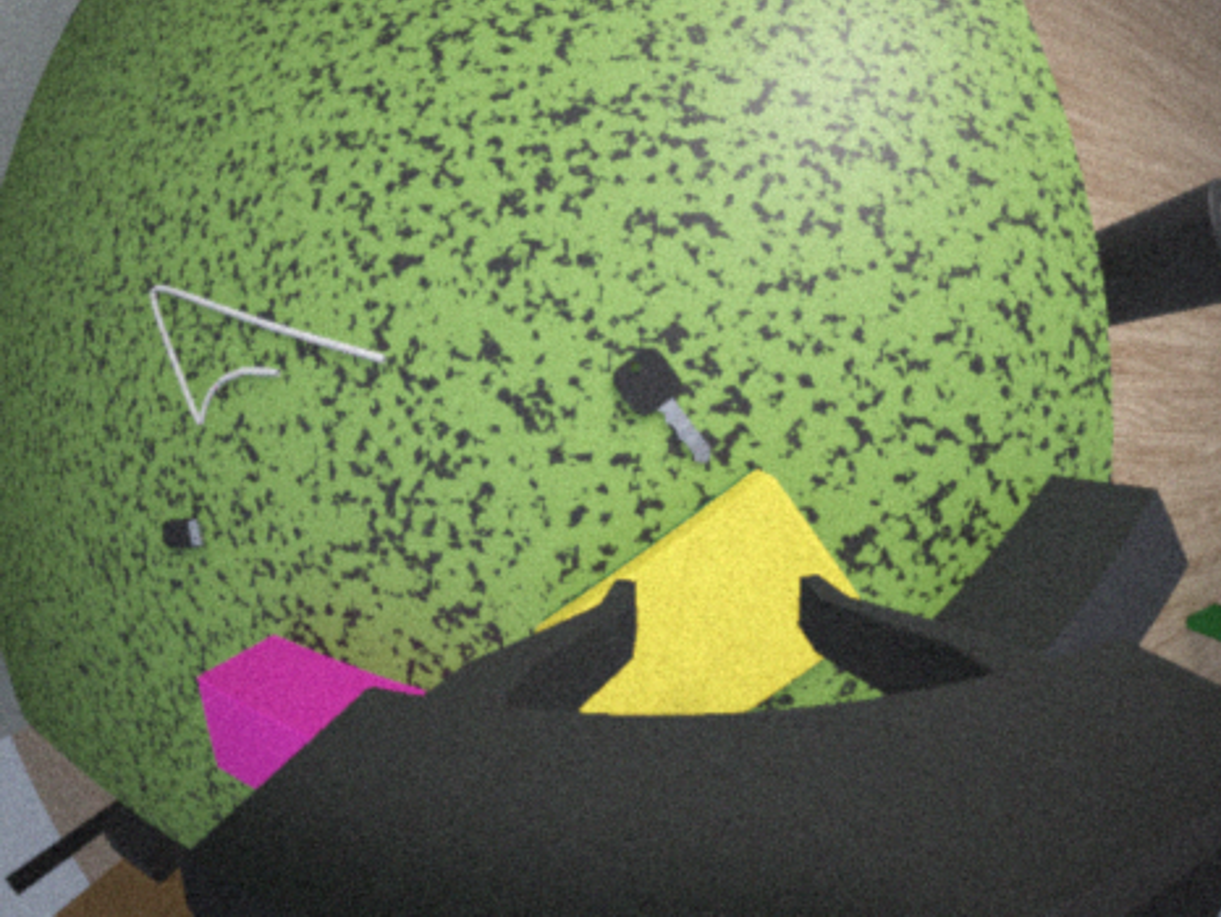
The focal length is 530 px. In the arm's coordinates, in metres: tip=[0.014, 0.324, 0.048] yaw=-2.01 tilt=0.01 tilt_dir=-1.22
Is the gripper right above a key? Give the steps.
Key: at (658, 394)
Where the gripper would land: (703, 554)
Error right in the image ≈ -0.016 m
Error up in the image ≈ 0.057 m
Image right, in the arm's axes = (cos(yaw), sin(yaw)) = (cos(-2.01), sin(-2.01)) = (-0.425, -0.905)
Image up, in the arm's axes = (-sin(yaw), cos(yaw)) = (0.905, -0.425)
Move = error right * image right + error up * image up = -0.016 * (-0.425, -0.905) + 0.057 * (0.905, -0.425) = (0.058, -0.010) m
Target = tip + move = (0.014, 0.324) + (0.058, -0.010) = (0.072, 0.314) m
Length of the move = sqrt(0.058^2 + (-0.010)^2) = 0.059 m
Lined up (within 0.02 m)? 0.059 >= 0.02, so no
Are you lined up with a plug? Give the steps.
Plug: at (182, 533)
Where the gripper would land: (703, 554)
Error right in the image ≈ -0.284 m
Error up in the image ≈ -0.015 m (measured parallel to the ground, though from here the point appears above the landing spot)
Image right, in the arm's axes = (cos(yaw), sin(yaw)) = (cos(-2.01), sin(-2.01)) = (-0.425, -0.905)
Image up, in the arm's axes = (-sin(yaw), cos(yaw)) = (0.905, -0.425)
Move = error right * image right + error up * image up = -0.284 * (-0.425, -0.905) + (-0.015) * (0.905, -0.425) = (0.107, 0.263) m
Target = tip + move = (0.014, 0.324) + (0.107, 0.263) = (0.121, 0.587) m
Length of the move = sqrt(0.107^2 + 0.263^2) = 0.284 m
Lined up (within 0.02 m)? 0.284 >= 0.02, so no
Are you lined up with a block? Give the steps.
Block: at (1075, 569)
Where the gripper would land: (703, 554)
Error right in the image ≈ 0.146 m
Error up in the image ≈ -0.013 m
Image right, in the arm's axes = (cos(yaw), sin(yaw)) = (cos(-2.01), sin(-2.01)) = (-0.425, -0.905)
Image up, in the arm's axes = (-sin(yaw), cos(yaw)) = (0.905, -0.425)
Move = error right * image right + error up * image up = 0.146 * (-0.425, -0.905) + (-0.013) * (0.905, -0.425) = (-0.074, -0.127) m
Target = tip + move = (0.014, 0.324) + (-0.074, -0.127) = (-0.060, 0.197) m
Length of the move = sqrt((-0.074)^2 + (-0.127)^2) = 0.147 m
Lined up (within 0.02 m)? 0.147 >= 0.02, so no
